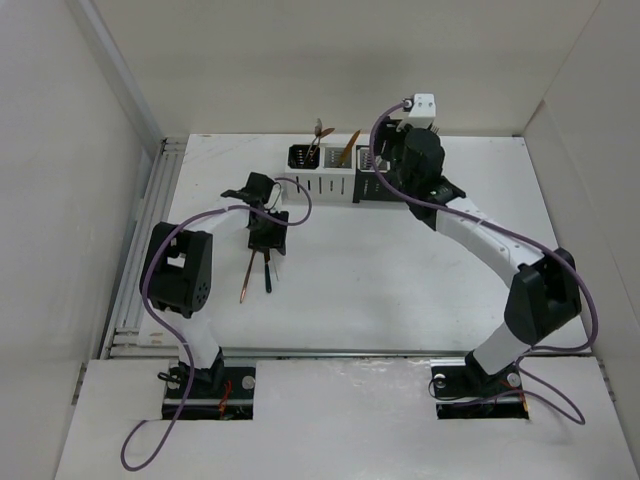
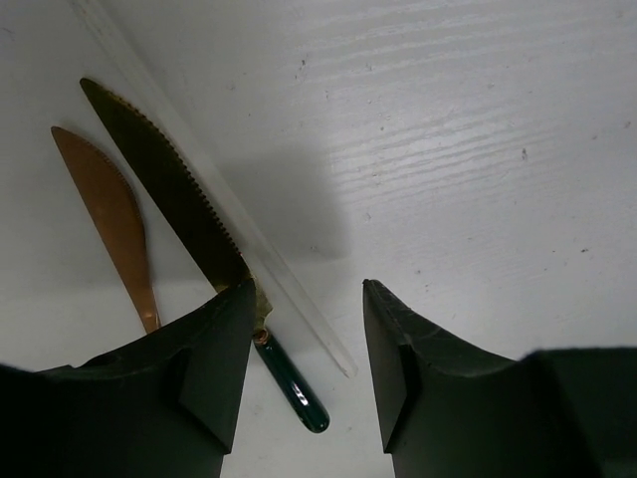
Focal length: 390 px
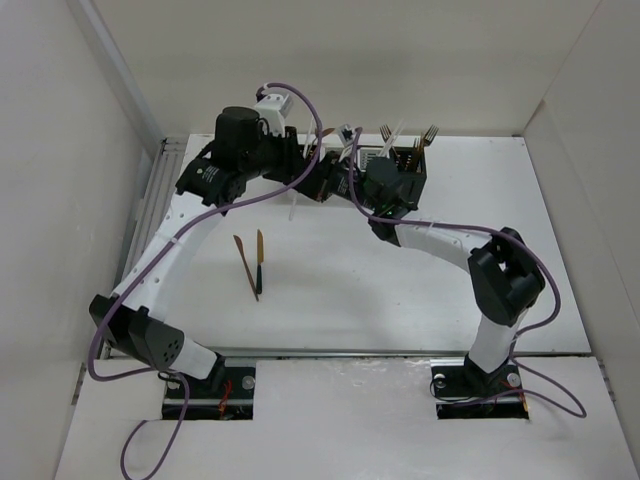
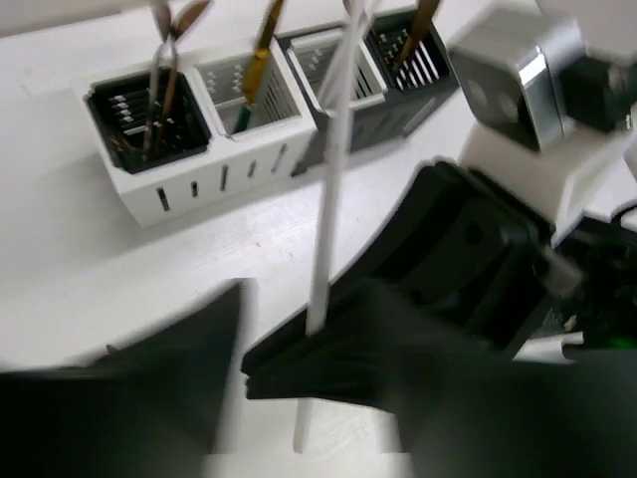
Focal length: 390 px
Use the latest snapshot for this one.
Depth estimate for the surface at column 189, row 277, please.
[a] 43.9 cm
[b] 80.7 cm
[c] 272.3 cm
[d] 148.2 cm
a
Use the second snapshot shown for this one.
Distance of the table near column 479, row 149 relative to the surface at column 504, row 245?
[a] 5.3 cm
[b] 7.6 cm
a
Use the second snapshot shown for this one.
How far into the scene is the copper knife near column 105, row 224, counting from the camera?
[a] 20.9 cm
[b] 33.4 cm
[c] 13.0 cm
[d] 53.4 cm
c
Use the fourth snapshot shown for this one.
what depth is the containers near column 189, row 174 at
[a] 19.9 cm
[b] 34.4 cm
b
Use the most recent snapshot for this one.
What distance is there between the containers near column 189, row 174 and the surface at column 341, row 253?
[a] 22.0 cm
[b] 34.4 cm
a
